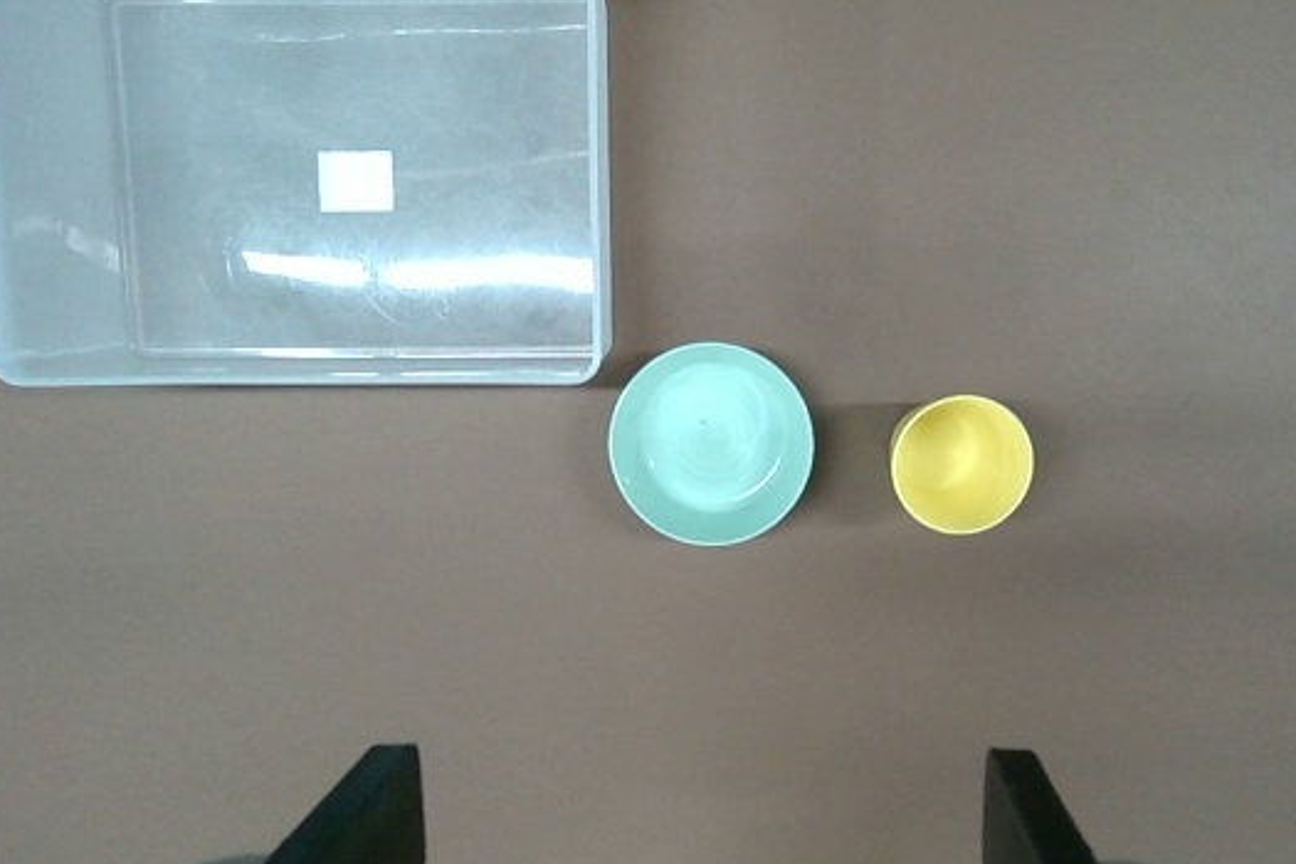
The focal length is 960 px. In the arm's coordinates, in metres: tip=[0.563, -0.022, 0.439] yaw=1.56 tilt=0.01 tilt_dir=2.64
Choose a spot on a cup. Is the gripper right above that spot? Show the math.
Cup: at (961, 452)
Going straight down, the gripper lands at: (745, 488)
Offset right in the picture ≈ 0.131 m
Offset up in the picture ≈ 0.021 m
Picture right, in the arm's axes = (cos(yaw), sin(yaw)) = (cos(1.56), sin(1.56)) = (0.011, 1.000)
Picture up, in the arm's axes = (-sin(yaw), cos(yaw)) = (-1.000, 0.011)
Move = offset right × picture right + offset up × picture up = 0.131 × (0.011, 1.000) + 0.021 × (-1.000, 0.011) = (-0.020, 0.131) m
New position = tip + move = (0.563, -0.022) + (-0.020, 0.131) = (0.543, 0.109) m
Distance to move = √((-0.020)² + 0.131²) = 0.133 m
Lined up (within 0.02 m)? 0.133 ≥ 0.02, so no
